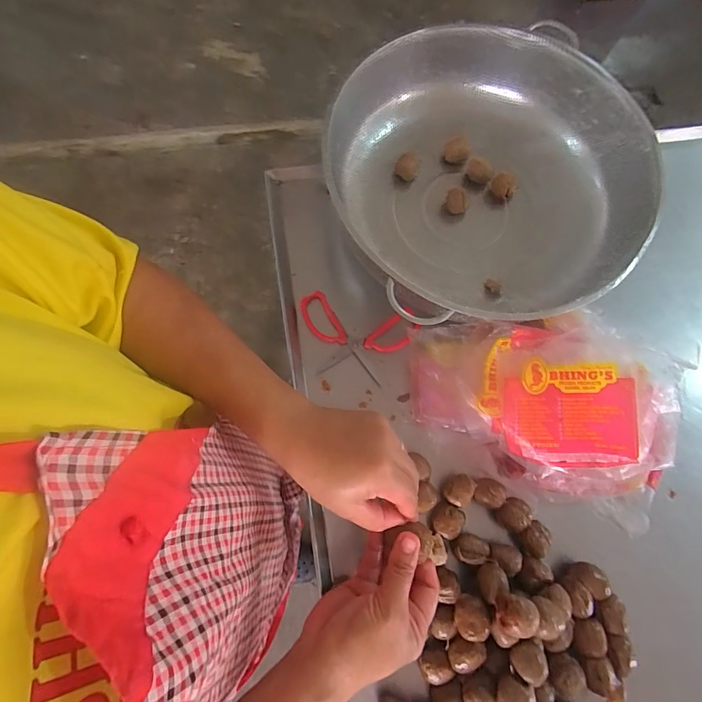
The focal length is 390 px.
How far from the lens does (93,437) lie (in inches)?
7.19

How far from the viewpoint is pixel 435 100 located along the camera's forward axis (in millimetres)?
559

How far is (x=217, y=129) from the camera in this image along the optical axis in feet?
5.04

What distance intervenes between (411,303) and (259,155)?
129.8 cm

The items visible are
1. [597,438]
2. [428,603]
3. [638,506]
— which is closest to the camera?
[428,603]

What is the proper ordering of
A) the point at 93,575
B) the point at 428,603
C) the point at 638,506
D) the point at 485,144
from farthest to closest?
the point at 485,144 > the point at 638,506 > the point at 428,603 > the point at 93,575

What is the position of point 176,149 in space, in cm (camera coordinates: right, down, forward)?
(-67.4, -77.9, 151.3)

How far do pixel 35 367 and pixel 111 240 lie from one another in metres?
0.15

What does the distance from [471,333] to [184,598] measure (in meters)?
0.38

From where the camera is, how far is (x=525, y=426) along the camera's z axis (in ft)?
1.33

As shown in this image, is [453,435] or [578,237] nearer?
[453,435]

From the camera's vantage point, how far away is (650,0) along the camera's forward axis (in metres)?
1.75

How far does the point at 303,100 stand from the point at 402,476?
66.50 inches

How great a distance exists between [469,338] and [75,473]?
39.9cm

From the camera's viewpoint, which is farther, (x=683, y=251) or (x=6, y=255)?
(x=683, y=251)

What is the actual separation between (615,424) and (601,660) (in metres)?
0.23

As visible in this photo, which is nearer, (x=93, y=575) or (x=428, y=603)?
(x=93, y=575)

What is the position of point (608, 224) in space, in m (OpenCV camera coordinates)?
(0.335, -0.164, 0.507)

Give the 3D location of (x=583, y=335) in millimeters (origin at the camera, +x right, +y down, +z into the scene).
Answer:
(249, -17, 419)

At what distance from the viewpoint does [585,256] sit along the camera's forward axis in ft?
1.66

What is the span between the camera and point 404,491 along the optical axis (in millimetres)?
282

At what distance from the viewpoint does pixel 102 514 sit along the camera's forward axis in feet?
0.61

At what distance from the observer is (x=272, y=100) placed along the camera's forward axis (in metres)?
1.56
